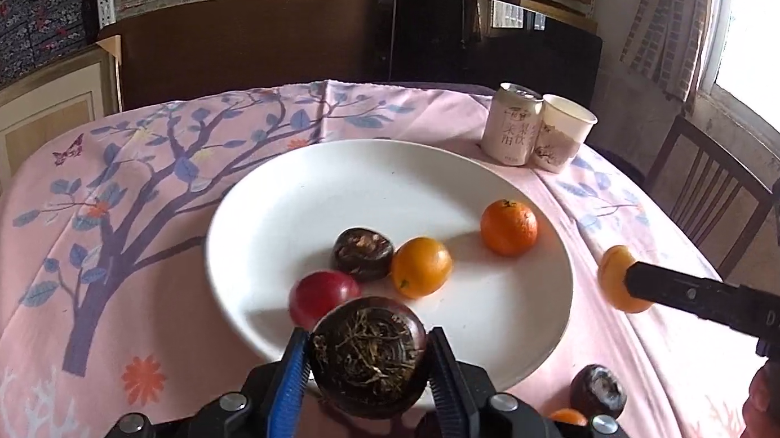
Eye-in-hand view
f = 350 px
Treating the picture as a map oriented with south at the top, which is further south: the tangerine at column 423, row 263 or the dark chestnut-like fruit at column 370, row 342?
Options: the dark chestnut-like fruit | the tangerine
the tangerine

If the gripper always grabs whichever remaining object is closest to the camera, would it grab the dark chestnut-like fruit at column 370, row 342 later than the tangerine at column 423, row 263?
Options: yes | no
no

Relative to the large orange at column 508, row 225, does the dark chestnut-like fruit at column 370, row 342 belong to the foreground or the background of the shot?
Options: the foreground | the background
the foreground

For a person standing where the camera is and facing the same way, which hand, left or right, is nearer to the large orange at column 508, row 225?
Options: left | right
right

